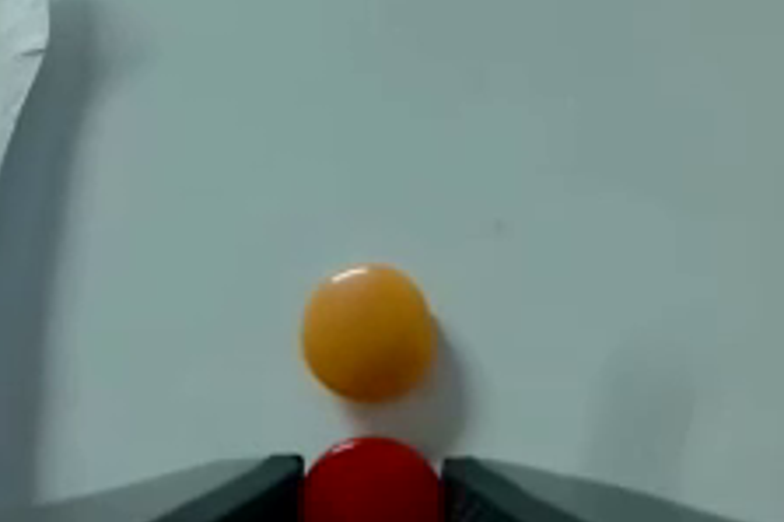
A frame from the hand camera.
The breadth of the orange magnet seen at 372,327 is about 0.029 m.
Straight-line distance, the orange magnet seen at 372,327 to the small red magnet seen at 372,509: 0.040 m.
